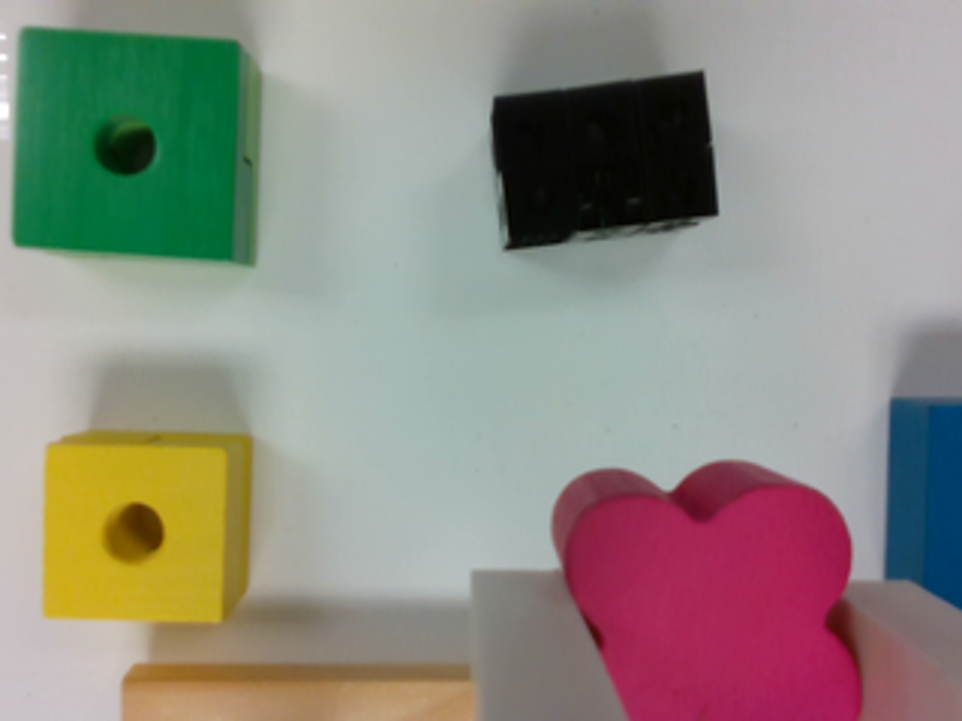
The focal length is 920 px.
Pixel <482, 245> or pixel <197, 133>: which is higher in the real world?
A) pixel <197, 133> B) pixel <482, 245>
A
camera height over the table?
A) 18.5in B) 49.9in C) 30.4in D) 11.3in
D
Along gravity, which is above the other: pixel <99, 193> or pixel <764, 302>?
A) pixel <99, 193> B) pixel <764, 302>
A
